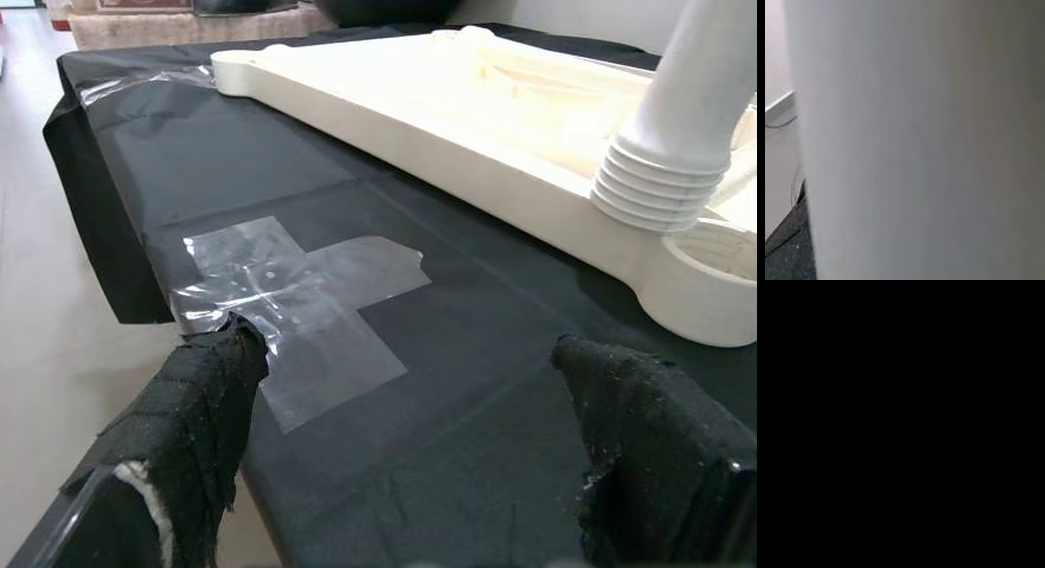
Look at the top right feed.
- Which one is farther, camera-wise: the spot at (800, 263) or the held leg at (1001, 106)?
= spot at (800, 263)
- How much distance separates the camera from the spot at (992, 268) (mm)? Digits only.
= 55
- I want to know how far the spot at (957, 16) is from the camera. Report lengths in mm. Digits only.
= 44
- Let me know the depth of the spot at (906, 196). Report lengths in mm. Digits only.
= 53
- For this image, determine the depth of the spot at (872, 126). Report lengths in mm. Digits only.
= 52
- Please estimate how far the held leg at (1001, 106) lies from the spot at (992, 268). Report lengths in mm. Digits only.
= 20
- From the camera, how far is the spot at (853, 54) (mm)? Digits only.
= 49
